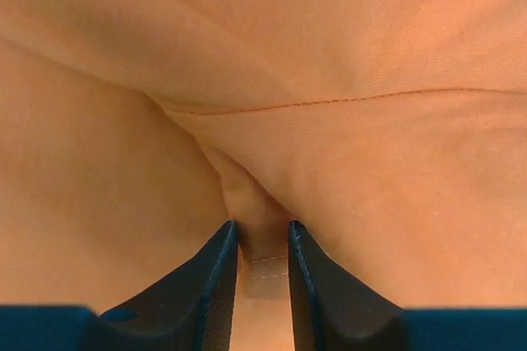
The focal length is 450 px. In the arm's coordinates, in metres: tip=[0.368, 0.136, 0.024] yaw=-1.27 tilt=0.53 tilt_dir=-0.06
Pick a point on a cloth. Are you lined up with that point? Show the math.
Cloth: pixel (133, 70)
Where the gripper would land: (259, 226)
Gap right in the image ≈ -0.035 m
Gap up in the image ≈ 0.054 m
Image right, in the arm's axes = (cos(yaw), sin(yaw)) = (cos(-1.27), sin(-1.27)) = (0.296, -0.955)
Image up, in the arm's axes = (-sin(yaw), cos(yaw)) = (0.955, 0.296)
Move = gap right × image right + gap up × image up = -0.035 × (0.296, -0.955) + 0.054 × (0.955, 0.296) = (0.041, 0.049) m
New position = tip + move = (0.368, 0.136) + (0.041, 0.049) = (0.409, 0.185) m
Length of the move = √(0.041² + 0.049²) = 0.064 m
Lined up (within 0.02 m)? 0.064 ≥ 0.02, so no
